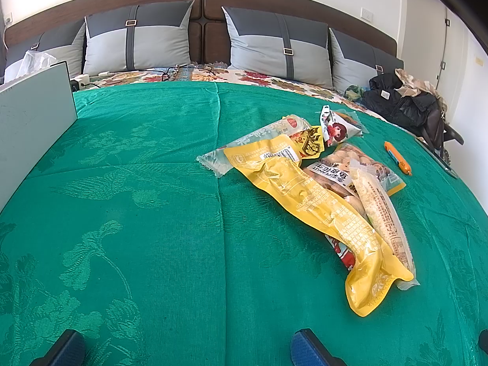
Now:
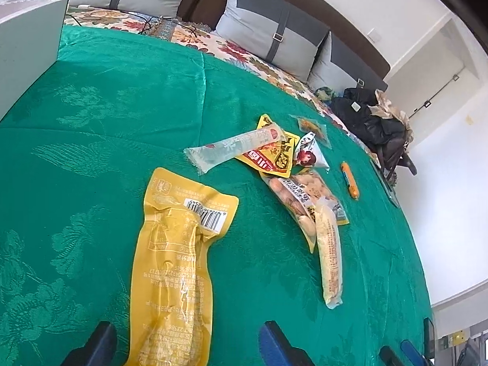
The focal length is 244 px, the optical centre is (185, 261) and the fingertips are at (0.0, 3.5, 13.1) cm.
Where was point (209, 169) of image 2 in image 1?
[228, 171]
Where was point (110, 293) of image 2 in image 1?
[114, 301]
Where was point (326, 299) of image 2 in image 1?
[396, 279]
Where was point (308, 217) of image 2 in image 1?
[353, 196]
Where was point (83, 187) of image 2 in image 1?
[96, 209]
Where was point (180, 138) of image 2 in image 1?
[196, 152]
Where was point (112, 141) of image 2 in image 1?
[126, 168]
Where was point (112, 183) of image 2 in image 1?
[124, 200]
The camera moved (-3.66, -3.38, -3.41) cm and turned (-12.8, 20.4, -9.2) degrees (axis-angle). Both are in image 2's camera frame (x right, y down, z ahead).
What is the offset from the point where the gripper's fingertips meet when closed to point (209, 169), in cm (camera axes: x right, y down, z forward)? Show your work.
Match in image 1: (228, 171)
Lens distortion: small
With the camera's turn undone = (228, 171) rotated by (12.8, -20.4, 9.2) degrees = (160, 105)
Disparity in y = 105 - 169 = -64 px
Pixels from centre = 105 - 261 = -156 px
Depth = (focal length · move down - pixels from centre · move ahead) / disparity = (244 · (-3.38) - (-156) · (-3.41)) / (-64) = (-824.72 - 531.96) / (-64) = -1356.68 / (-64) = 21.2 cm
Right of the camera ≈ 2.2 cm
Down from the camera ≈ -8.4 cm
From the fingertips = (right, down, depth) - fingertips = (2.2, -8.4, 21.2) - (0.0, 3.5, 13.1) = (2.2, -11.9, 8.1) cm
Between the fingers? no
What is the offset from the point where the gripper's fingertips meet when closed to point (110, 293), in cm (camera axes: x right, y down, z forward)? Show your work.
Match in image 1: (114, 301)
Lens distortion: small
With the camera's turn undone = (114, 301) rotated by (12.8, -20.4, 9.2) degrees = (2, 226)
Disparity in x = 2 - 110 = -108 px
Pixels from centre = 2 - 185 = -183 px
Depth = (focal length · move right - pixels from centre · move ahead) / disparity = (244 · (-3.66) - (-183) · (-3.41)) / (-108) = (-893.04 - 624.03) / (-108) = -1517.07 / (-108) = 14.0 cm
Right of the camera ≈ -4.6 cm
Down from the camera ≈ 1.9 cm
From the fingertips = (right, down, depth) - fingertips = (-4.6, 1.9, 14.0) - (0.0, 3.5, 13.1) = (-4.6, -1.6, 0.9) cm
Between the fingers? maybe
